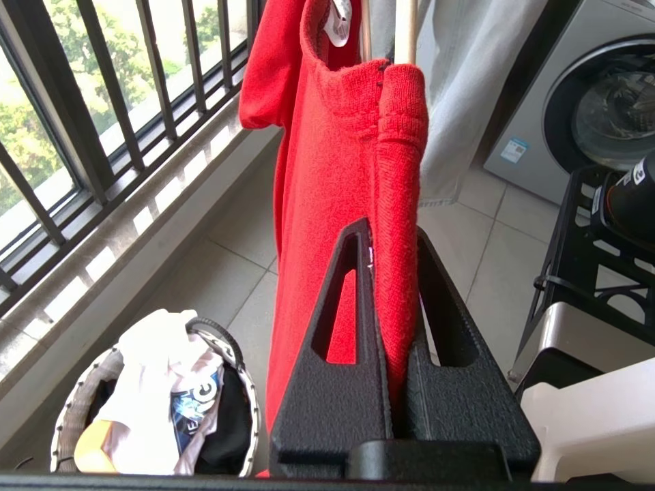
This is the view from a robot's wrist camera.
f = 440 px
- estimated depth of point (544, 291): 46 cm
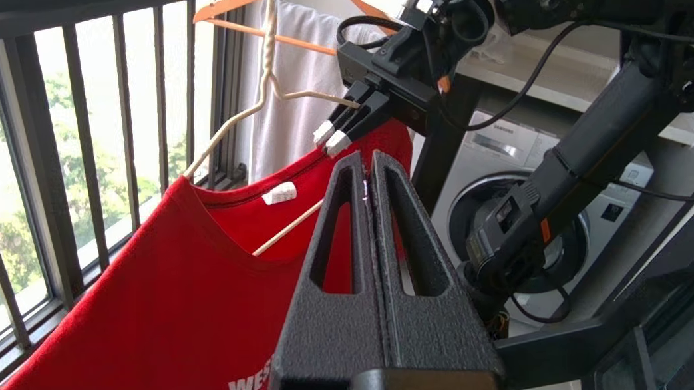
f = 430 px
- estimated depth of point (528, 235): 59 cm
